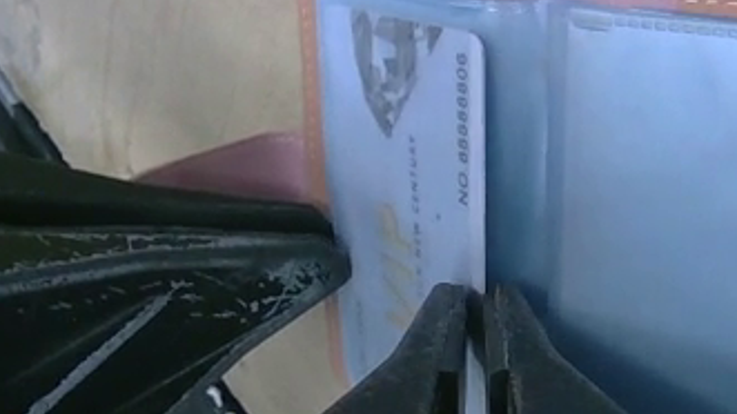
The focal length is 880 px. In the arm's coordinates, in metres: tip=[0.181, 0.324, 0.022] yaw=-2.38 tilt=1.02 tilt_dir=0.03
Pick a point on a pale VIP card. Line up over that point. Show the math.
Pale VIP card: pixel (401, 83)
Where the gripper would land: (527, 283)
Offset right in the image ≈ -0.021 m
Offset up in the image ≈ 0.035 m
Image right, in the arm's axes = (cos(yaw), sin(yaw)) = (cos(-2.38), sin(-2.38)) = (-0.724, -0.690)
Image up, in the arm's axes = (-sin(yaw), cos(yaw)) = (0.690, -0.724)
Move = offset right × image right + offset up × image up = -0.021 × (-0.724, -0.690) + 0.035 × (0.690, -0.724) = (0.039, -0.011) m
Target = tip + move = (0.181, 0.324) + (0.039, -0.011) = (0.220, 0.313) m
Length of the move = √(0.039² + (-0.011)²) = 0.041 m
Already lined up (within 0.02 m)? 0.041 ≥ 0.02, so no
